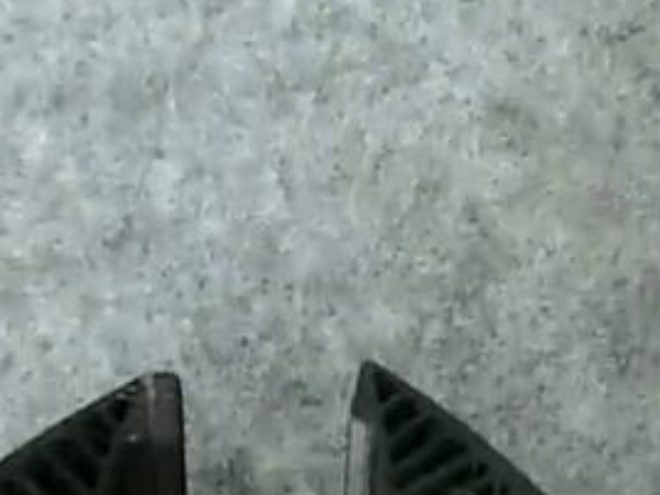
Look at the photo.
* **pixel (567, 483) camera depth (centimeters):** 14.1
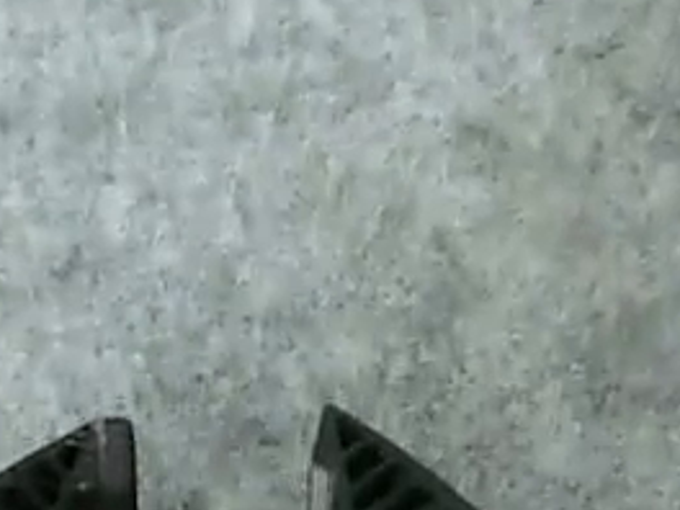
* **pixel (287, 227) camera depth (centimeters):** 14.2
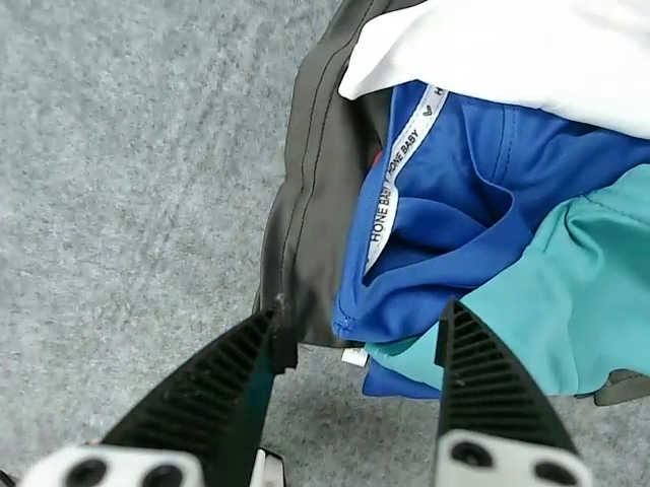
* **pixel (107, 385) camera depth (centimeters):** 26.2
